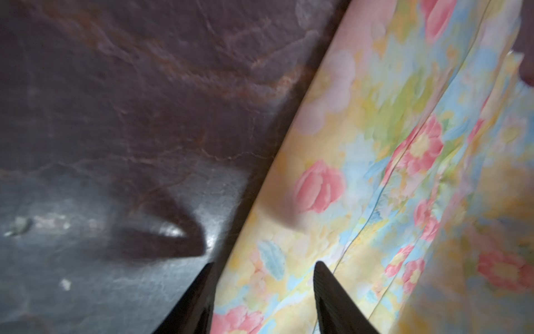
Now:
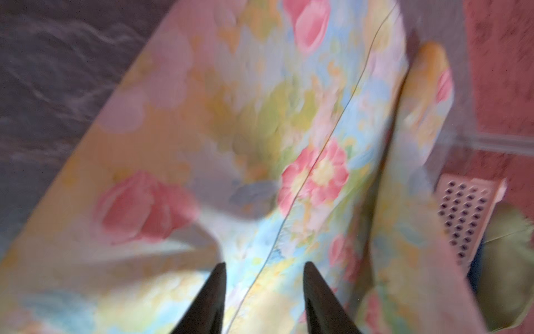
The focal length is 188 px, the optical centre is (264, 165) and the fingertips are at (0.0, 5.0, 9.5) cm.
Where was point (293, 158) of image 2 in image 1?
[405, 137]
